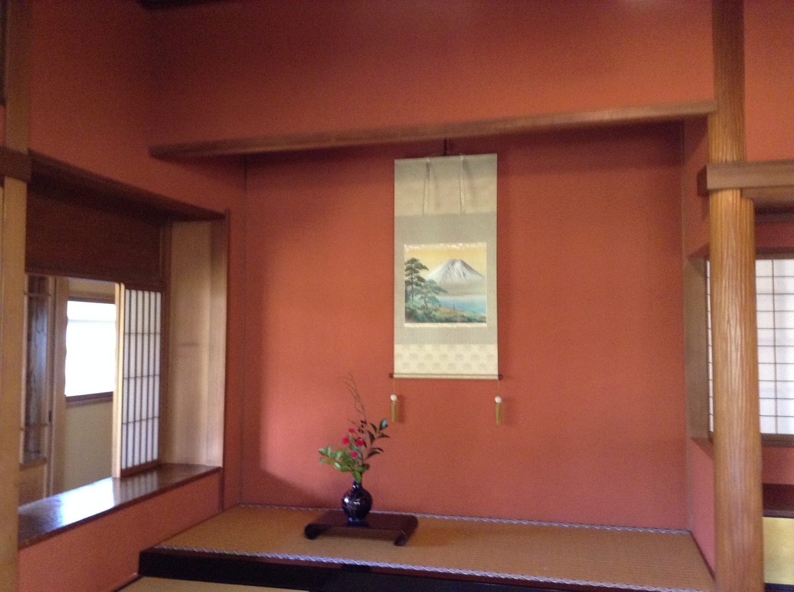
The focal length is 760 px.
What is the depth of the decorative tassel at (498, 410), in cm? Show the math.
Endpoints: (498, 396), (498, 425)
Actual span ≈ 17.1 cm
Apparent span = 425 − 396 = 29 px
Distance = focal length × actual span ÷ apparent span = 760 × 17.1 ÷ 29 = 448.1 cm
